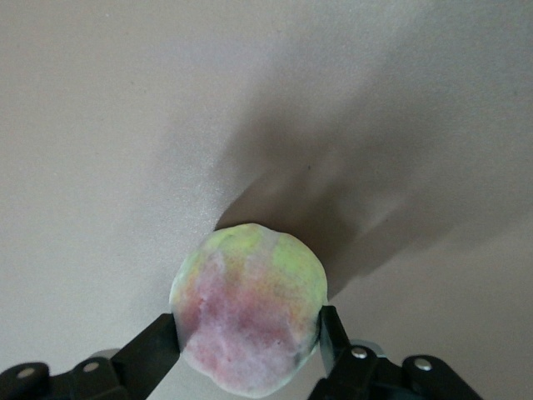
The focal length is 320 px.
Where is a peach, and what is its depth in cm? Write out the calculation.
Position in the image: (248, 296)
Opposite edges: (202, 373), (295, 238)
Apparent size = √((295 − 202)² + (373 − 238)²) = 164 px
True size ≈ 7.2 cm
Distance from the camera = focal length × true size ÷ apparent size = 320 × 7.2 ÷ 164 = 14.0 cm
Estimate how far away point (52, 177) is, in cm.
19.1
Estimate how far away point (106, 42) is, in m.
0.151
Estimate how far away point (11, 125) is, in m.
0.181
